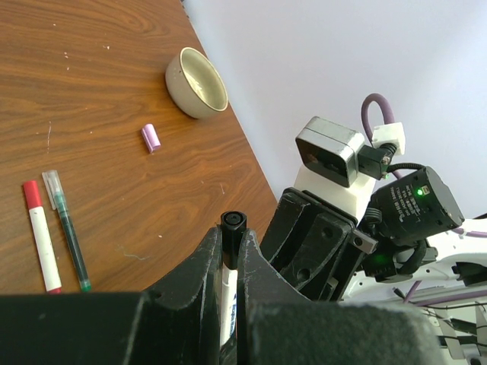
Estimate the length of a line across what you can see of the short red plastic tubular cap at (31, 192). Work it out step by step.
Real size ≈ 2.8 cm
Edge pixels: (29, 181), (35, 206)
Apparent size = √((35 − 29)² + (206 − 181)²) = 26 px
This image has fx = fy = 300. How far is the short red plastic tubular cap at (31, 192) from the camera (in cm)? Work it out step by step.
Distance = focal length × real size ÷ apparent size = 300 × 2.8 ÷ 26 = 32.3 cm
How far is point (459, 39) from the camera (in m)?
0.634
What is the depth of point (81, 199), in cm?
35.9
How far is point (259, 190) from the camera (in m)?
0.768
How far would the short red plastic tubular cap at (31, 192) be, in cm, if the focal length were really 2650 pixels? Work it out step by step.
Distance = focal length × real size ÷ apparent size = 2650 × 2.8 ÷ 26 = 285.4 cm
